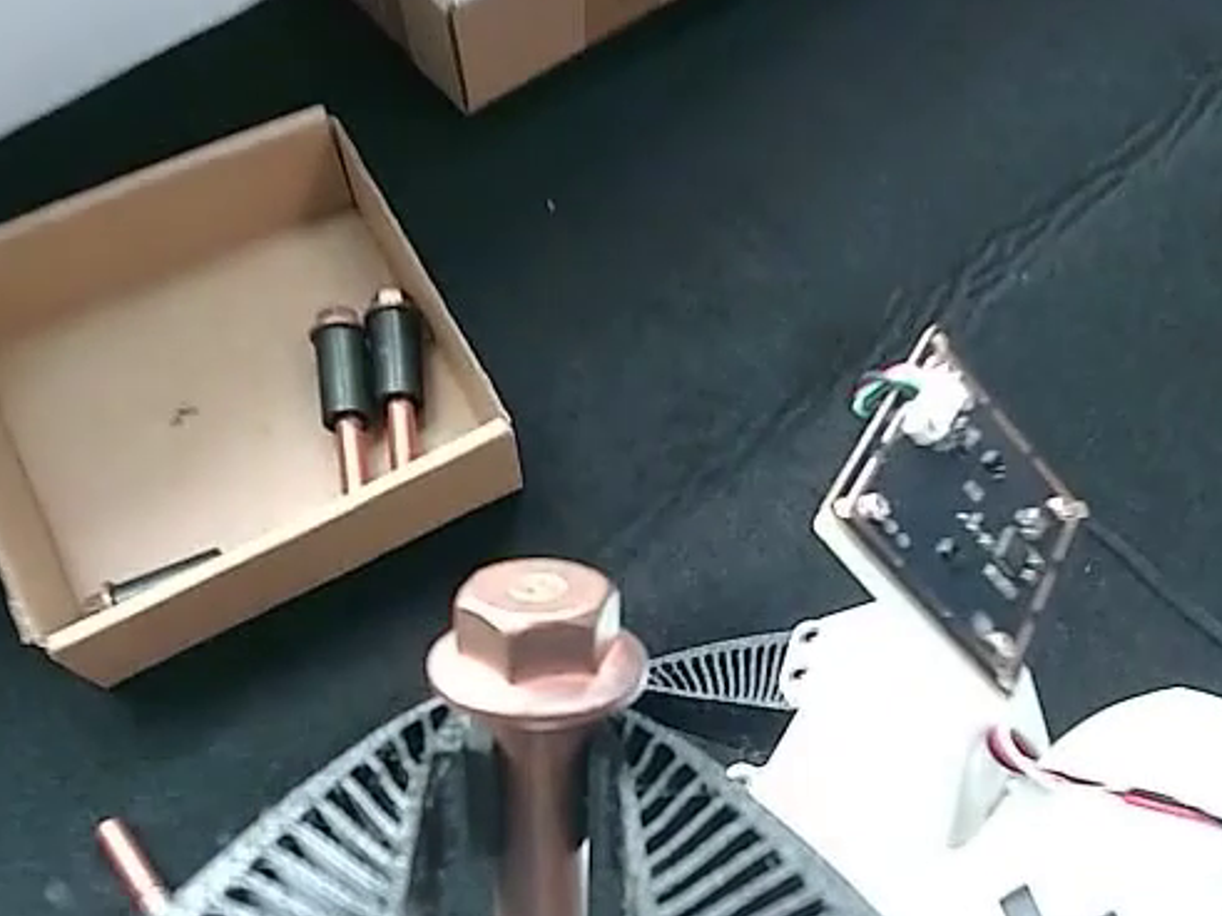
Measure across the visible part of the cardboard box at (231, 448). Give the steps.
Physical size ≈ 15.5 cm
Opposite edges: (117, 182), (294, 596)
Apparent size = √((294 - 117)² + (596 - 182)²) = 450 px
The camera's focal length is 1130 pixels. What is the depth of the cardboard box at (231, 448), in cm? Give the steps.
Distance = focal length · physical size / apparent size = 1130 · 15.5 / 450 = 38.9 cm
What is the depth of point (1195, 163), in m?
0.47
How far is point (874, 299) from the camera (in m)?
0.43
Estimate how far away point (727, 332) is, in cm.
42.0
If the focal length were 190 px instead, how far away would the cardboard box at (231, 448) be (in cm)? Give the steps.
Distance = focal length · physical size / apparent size = 190 · 15.5 / 450 = 6.5 cm
